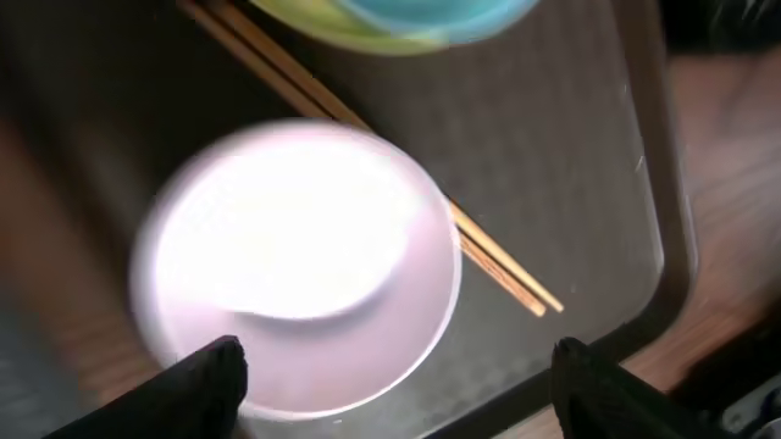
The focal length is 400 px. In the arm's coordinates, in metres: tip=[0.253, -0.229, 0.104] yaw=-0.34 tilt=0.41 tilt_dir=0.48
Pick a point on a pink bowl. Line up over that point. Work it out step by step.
Pink bowl: at (299, 268)
Going straight down, the gripper lands at: (335, 261)
Offset right in the picture ≈ -0.016 m
Offset up in the picture ≈ -0.003 m
Picture right, in the arm's axes = (cos(yaw), sin(yaw)) = (cos(-0.34), sin(-0.34)) = (0.943, -0.333)
Picture up, in the arm's axes = (-sin(yaw), cos(yaw)) = (0.333, 0.943)
Move = offset right × picture right + offset up × picture up = -0.016 × (0.943, -0.333) + (-0.003) × (0.333, 0.943) = (-0.016, 0.002) m
New position = tip + move = (0.253, -0.229) + (-0.016, 0.002) = (0.237, -0.227) m
Length of the move = √((-0.016)² + 0.002²) = 0.016 m
Lined up before moving (within 0.02 m)? 0.016 < 0.02, so yes
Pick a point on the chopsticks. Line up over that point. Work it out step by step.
Chopsticks: at (494, 259)
Going straight down, the gripper lands at: (335, 261)
Offset right in the picture ≈ 0.092 m
Offset up in the picture ≈ -0.009 m
Picture right, in the arm's axes = (cos(yaw), sin(yaw)) = (cos(-0.34), sin(-0.34)) = (0.943, -0.333)
Picture up, in the arm's axes = (-sin(yaw), cos(yaw)) = (0.333, 0.943)
Move = offset right × picture right + offset up × picture up = 0.092 × (0.943, -0.333) + (-0.009) × (0.333, 0.943) = (0.084, -0.039) m
New position = tip + move = (0.253, -0.229) + (0.084, -0.039) = (0.337, -0.268) m
Length of the move = √(0.084² + (-0.039)²) = 0.093 m
Lined up before moving (within 0.02 m)? 0.093 ≥ 0.02, so no
